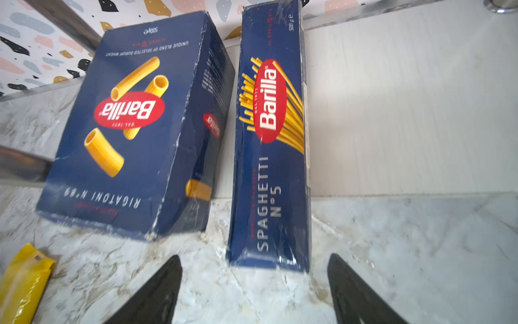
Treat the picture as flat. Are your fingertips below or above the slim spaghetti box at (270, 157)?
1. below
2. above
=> 1.
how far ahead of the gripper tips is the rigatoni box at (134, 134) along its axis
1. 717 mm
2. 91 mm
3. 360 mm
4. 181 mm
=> 2.
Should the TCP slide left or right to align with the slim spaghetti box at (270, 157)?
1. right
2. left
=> 1.
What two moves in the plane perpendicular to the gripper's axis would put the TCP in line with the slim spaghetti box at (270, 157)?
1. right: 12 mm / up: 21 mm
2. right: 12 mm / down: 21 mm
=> 1.
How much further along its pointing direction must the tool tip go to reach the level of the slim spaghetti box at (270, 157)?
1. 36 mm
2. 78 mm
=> 2.
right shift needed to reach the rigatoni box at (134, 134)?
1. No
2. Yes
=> 1.
